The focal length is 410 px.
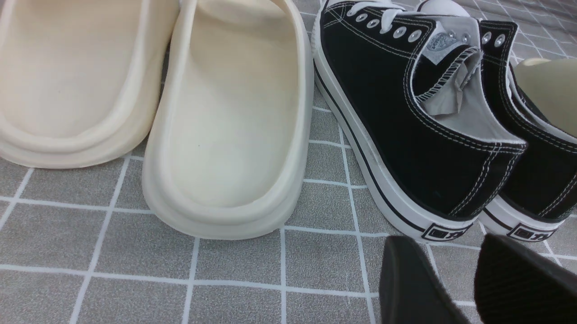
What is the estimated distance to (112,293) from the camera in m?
0.193

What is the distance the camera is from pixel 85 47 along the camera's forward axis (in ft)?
0.952

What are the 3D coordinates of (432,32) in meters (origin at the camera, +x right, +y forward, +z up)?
(0.089, 0.256, 0.084)

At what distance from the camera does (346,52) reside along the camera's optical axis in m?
0.310

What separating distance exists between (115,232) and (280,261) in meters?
0.089

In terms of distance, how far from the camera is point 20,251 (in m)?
0.195

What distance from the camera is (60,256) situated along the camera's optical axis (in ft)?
0.650

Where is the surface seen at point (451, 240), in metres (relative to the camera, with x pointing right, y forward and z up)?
(0.106, 0.269, -0.048)

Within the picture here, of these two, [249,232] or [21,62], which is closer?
[249,232]

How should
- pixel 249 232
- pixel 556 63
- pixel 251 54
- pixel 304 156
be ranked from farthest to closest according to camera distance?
pixel 556 63
pixel 251 54
pixel 304 156
pixel 249 232

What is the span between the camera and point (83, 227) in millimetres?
211

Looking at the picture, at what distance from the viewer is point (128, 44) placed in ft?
0.974

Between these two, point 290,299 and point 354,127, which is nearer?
point 290,299

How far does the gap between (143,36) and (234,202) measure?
128 mm

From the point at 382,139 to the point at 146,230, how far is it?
15.5 cm

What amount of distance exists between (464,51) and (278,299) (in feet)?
0.611

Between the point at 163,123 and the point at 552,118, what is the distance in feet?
1.059

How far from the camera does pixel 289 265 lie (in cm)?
22.5

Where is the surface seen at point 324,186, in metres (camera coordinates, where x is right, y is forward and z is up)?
(0.023, 0.270, -0.013)

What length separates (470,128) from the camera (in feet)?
0.829

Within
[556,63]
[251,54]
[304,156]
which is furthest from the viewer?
[556,63]

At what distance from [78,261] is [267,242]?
0.095 metres

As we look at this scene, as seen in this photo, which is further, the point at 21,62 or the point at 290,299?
the point at 21,62
